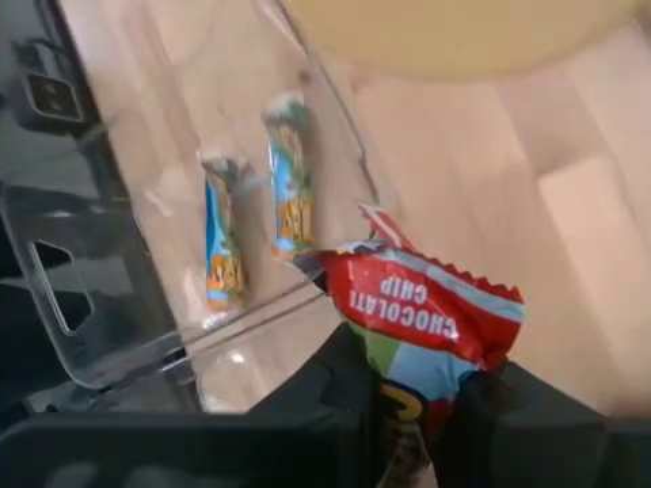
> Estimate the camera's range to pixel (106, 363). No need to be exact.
Roughly 0.36 m.
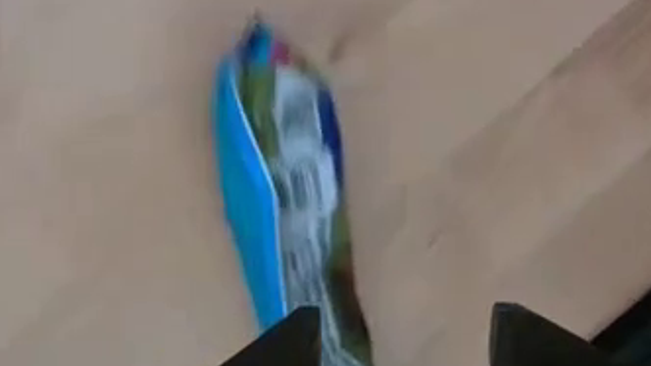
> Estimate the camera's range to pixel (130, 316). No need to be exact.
Roughly 0.20 m.
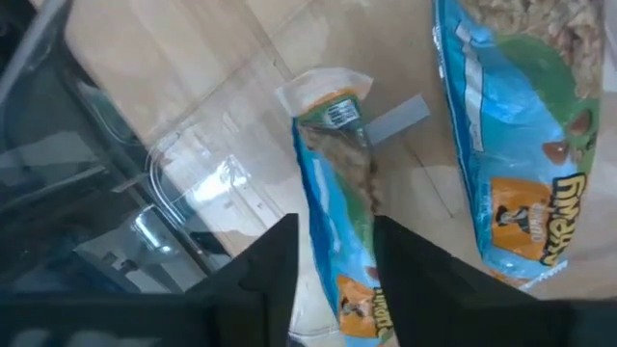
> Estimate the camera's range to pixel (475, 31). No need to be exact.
Roughly 0.09 m.
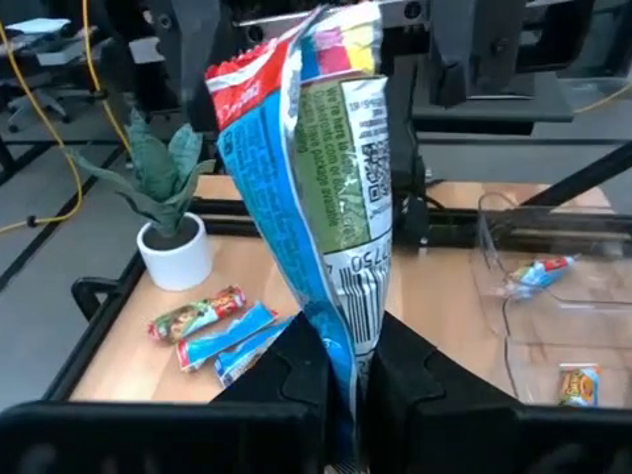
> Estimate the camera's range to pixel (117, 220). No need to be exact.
Roughly 2.24 m.
